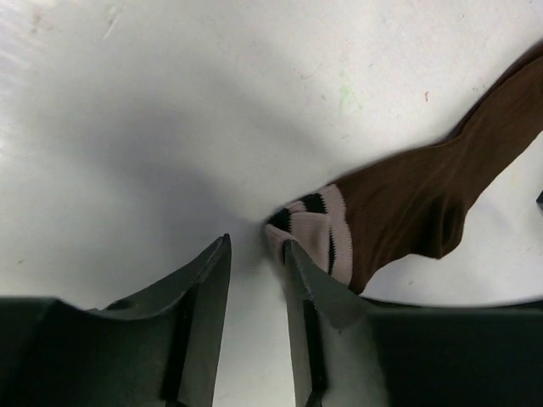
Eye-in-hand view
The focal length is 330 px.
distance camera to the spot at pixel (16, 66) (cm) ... 9.9
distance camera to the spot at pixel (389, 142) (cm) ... 19.4
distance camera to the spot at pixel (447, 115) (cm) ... 21.2
